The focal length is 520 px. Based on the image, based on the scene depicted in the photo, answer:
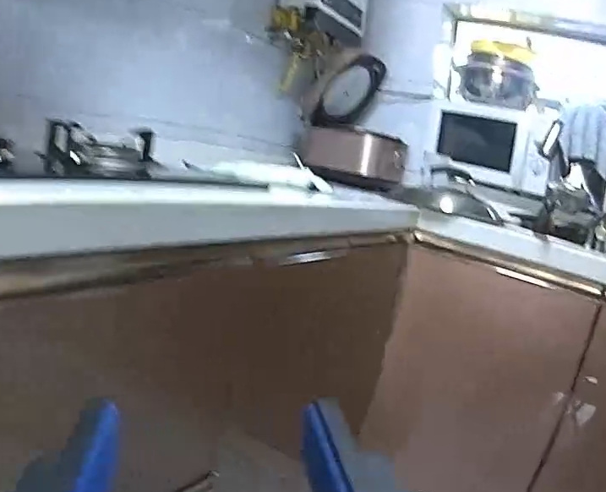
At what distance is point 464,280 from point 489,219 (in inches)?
6.07

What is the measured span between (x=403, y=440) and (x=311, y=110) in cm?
98.9

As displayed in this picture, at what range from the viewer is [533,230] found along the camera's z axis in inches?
42.24

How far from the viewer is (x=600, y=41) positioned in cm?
143.1

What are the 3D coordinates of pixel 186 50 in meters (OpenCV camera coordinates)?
(-0.272, -0.485, 1.191)

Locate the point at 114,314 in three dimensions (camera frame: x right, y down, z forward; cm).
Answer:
(-17.0, 6.2, 44.7)

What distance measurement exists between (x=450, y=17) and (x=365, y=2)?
30.1cm

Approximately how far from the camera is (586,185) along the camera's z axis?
134.4 centimetres

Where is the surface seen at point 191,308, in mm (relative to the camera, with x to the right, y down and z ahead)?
(-119, 68, 545)

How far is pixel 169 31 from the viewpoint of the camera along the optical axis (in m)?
1.128

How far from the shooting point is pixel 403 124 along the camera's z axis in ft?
5.568

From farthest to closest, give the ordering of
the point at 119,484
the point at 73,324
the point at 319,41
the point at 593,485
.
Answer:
the point at 319,41 > the point at 593,485 > the point at 119,484 > the point at 73,324

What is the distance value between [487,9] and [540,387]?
1207 mm

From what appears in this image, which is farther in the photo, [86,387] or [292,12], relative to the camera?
[292,12]

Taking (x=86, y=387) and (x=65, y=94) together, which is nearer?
(x=86, y=387)

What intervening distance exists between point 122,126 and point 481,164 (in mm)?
1065

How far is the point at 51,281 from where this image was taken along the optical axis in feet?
1.236

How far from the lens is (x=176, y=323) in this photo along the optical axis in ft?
1.733

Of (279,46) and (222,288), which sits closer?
(222,288)

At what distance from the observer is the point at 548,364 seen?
0.994 meters

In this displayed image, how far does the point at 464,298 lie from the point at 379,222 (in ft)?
1.001

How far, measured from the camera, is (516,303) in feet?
3.378

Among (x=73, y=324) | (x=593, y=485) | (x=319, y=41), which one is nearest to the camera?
(x=73, y=324)
